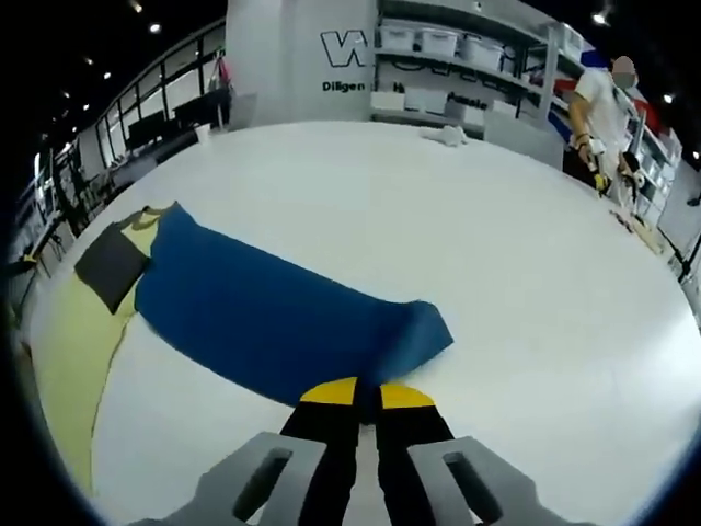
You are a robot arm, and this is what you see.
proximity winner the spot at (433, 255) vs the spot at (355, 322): the spot at (355, 322)
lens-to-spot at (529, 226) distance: 28.3 cm
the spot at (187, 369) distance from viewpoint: 12.6 cm
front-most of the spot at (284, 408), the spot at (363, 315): the spot at (284, 408)
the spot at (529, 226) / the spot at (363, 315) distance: 29.5 cm
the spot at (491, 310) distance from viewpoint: 17.6 cm
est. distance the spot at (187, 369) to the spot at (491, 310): 25.0 cm
